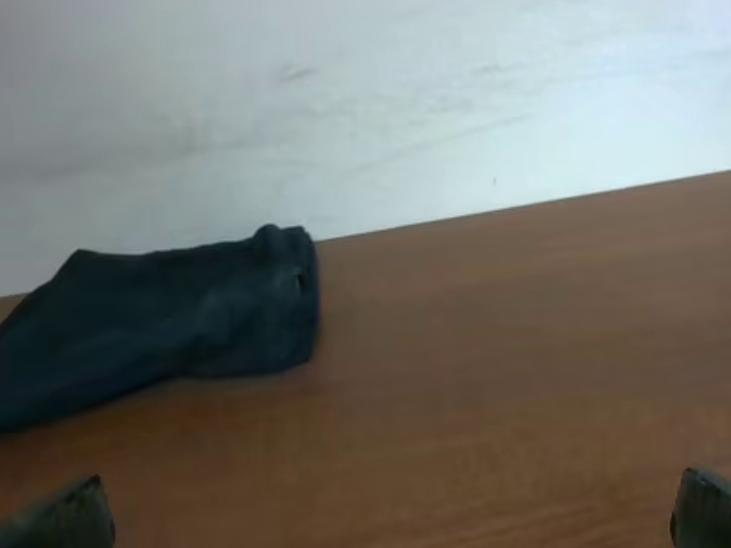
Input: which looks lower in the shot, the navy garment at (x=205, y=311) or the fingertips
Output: the fingertips
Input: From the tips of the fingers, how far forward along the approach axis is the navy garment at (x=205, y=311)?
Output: roughly 33.6 cm
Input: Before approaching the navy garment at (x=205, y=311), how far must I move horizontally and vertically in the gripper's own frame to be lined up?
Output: left by 15.2 cm / down by 14.0 cm
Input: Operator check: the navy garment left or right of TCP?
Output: left
